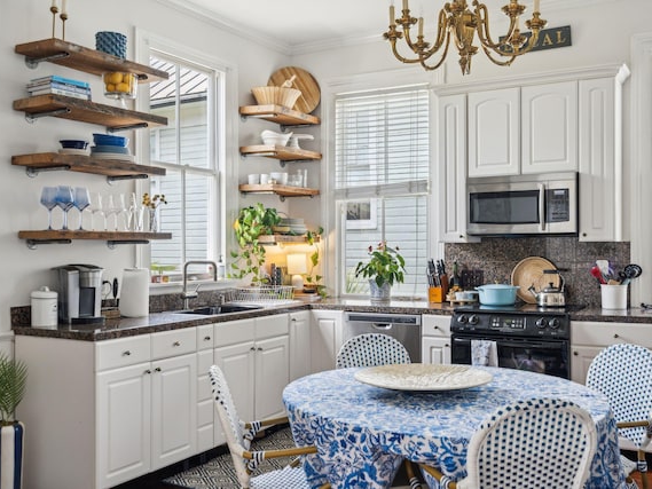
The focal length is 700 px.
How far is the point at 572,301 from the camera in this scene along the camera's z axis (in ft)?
15.9

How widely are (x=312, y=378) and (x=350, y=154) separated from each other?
314cm

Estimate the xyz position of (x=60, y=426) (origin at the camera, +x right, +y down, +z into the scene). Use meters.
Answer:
(-1.34, 0.92, 3.55)

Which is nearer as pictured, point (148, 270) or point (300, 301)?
point (148, 270)

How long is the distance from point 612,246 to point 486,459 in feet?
10.5

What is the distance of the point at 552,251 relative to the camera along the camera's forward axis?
4.90 meters

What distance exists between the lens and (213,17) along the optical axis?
5116 millimetres

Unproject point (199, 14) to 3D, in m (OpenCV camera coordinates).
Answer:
(-0.90, -1.65, 5.00)

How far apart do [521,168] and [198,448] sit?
9.01ft

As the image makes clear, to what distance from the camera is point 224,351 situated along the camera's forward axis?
4.31 m

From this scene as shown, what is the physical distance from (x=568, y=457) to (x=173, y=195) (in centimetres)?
354

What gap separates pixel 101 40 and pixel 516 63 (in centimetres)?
287

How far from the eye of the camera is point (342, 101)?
19.2 ft

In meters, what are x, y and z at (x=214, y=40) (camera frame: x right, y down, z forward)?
(-0.83, -1.52, 5.21)

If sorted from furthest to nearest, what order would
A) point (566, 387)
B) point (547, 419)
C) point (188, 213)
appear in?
point (188, 213) → point (566, 387) → point (547, 419)

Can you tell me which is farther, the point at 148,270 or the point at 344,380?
the point at 148,270

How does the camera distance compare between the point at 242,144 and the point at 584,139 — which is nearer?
the point at 584,139

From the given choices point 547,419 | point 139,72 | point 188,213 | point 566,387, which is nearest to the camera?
point 547,419

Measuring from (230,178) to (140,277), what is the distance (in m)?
1.41

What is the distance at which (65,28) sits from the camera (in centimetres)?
406

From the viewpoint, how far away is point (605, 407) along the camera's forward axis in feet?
7.88

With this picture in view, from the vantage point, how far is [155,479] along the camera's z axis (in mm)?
3958

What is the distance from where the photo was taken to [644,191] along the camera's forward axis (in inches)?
181
